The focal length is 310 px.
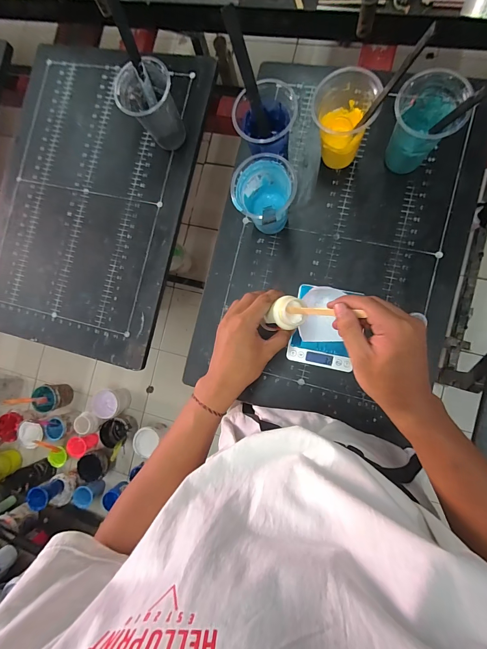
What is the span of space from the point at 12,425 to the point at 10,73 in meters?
1.39

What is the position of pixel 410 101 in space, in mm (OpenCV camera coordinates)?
(232, -309, 424)

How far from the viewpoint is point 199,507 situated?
11.37 inches

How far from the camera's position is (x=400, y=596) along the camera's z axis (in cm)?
19.5

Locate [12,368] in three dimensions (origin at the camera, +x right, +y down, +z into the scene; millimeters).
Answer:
(-1096, 206, 1448)

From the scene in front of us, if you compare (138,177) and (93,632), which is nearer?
(93,632)

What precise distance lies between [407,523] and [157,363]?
49.20 inches

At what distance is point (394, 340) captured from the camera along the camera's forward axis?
0.28 meters

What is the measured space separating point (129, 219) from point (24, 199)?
0.23 metres

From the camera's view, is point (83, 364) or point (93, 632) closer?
point (93, 632)

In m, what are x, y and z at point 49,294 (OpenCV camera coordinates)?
(-0.377, -0.058, 0.594)

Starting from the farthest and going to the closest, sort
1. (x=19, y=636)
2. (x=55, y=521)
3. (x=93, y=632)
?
(x=55, y=521) → (x=19, y=636) → (x=93, y=632)

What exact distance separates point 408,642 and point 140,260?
1.872 ft

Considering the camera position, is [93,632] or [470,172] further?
[470,172]

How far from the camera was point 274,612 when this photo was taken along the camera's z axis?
0.18m

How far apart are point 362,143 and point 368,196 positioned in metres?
0.09

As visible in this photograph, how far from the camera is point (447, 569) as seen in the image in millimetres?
196

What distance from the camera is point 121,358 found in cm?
56.4

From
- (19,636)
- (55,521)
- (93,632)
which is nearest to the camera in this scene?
(93,632)

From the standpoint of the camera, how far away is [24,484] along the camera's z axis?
4.395 feet

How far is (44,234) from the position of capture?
60.1 cm

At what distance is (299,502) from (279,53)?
5.392ft

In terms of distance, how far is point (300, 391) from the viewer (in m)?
0.51
